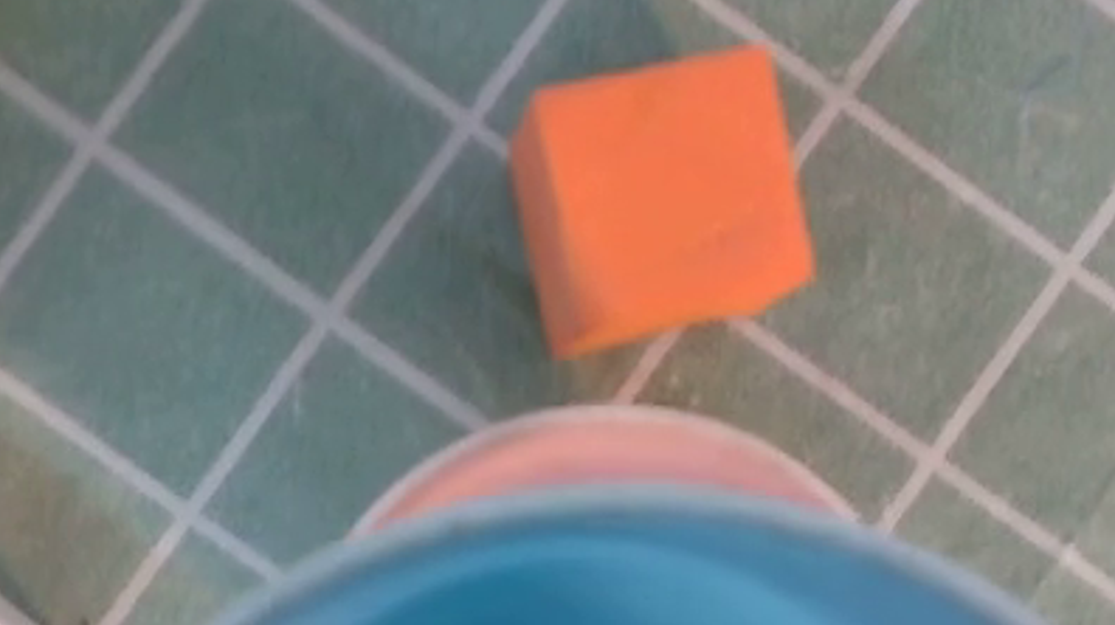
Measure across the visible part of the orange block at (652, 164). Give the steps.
Real size ≈ 3.7 cm
Opposite edges: (633, 72), (685, 323)
Size in the image = √((685 − 633)² + (323 − 72)²) = 256 px
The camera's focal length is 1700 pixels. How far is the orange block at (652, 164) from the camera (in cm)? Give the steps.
Distance from the camera = focal length × real size ÷ size in the image = 1700 × 3.7 ÷ 256 = 24.6 cm
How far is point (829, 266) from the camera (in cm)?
28.1
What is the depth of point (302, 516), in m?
0.276
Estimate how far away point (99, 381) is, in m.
0.274
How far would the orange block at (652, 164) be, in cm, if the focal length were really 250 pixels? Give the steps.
Distance from the camera = focal length × real size ÷ size in the image = 250 × 3.7 ÷ 256 = 3.6 cm
